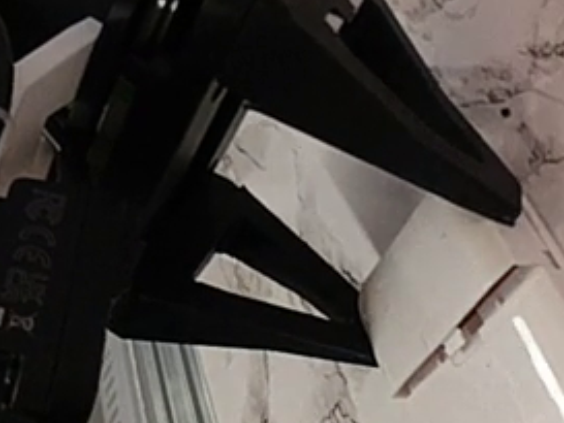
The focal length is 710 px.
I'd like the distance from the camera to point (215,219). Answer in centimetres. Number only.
20.6
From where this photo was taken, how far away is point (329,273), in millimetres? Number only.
212
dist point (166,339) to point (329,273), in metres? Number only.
0.054
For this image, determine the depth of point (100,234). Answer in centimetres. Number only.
11.6
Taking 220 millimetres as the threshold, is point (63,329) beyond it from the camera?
no
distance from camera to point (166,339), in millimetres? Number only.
187
